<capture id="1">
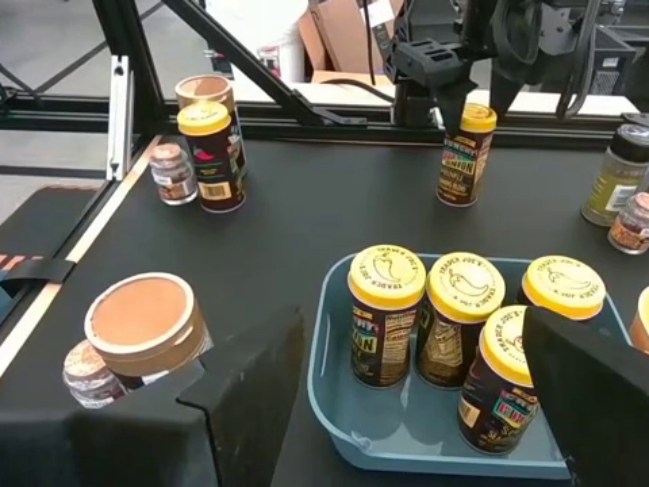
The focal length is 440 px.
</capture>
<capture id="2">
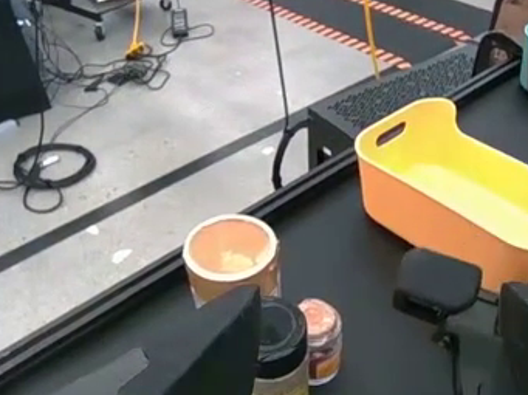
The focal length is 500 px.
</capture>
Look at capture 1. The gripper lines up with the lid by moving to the right.
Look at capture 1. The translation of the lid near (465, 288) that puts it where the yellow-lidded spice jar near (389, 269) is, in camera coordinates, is 4.9 cm to the left, 1.2 cm up and 0.4 cm forward.
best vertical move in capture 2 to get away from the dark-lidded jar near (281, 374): up
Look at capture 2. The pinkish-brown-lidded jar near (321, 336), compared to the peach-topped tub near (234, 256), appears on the right side in the image.
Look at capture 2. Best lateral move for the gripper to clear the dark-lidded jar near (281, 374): right.
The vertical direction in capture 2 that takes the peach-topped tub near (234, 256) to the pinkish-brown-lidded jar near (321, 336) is down.
